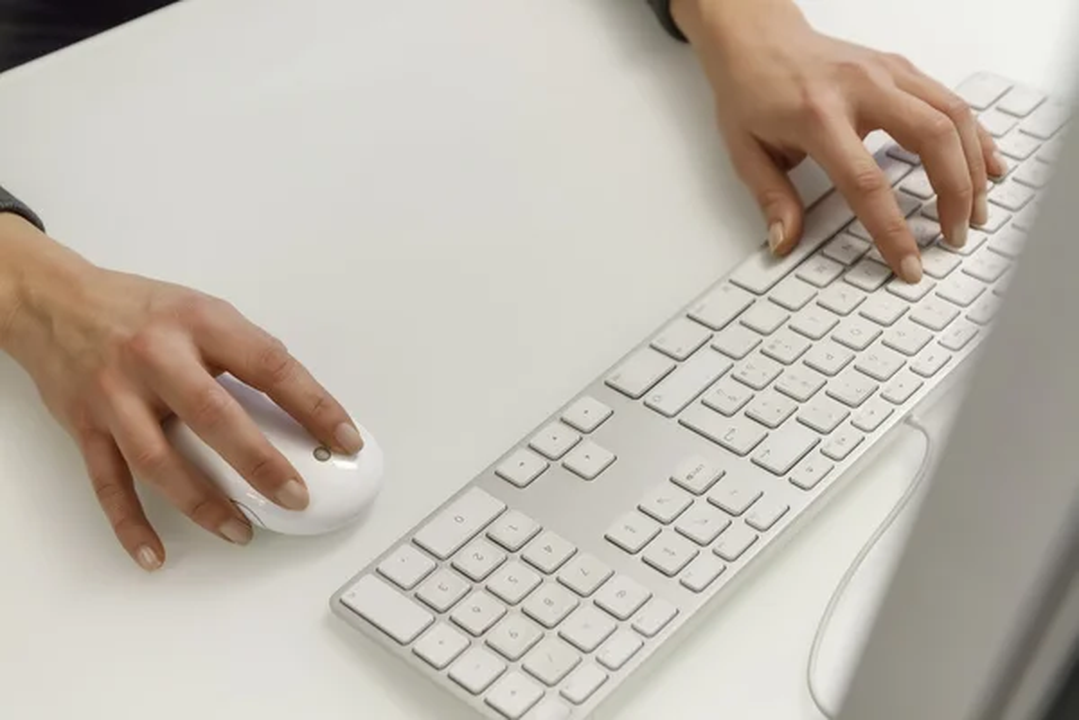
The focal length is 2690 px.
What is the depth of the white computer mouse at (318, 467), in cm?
103.5
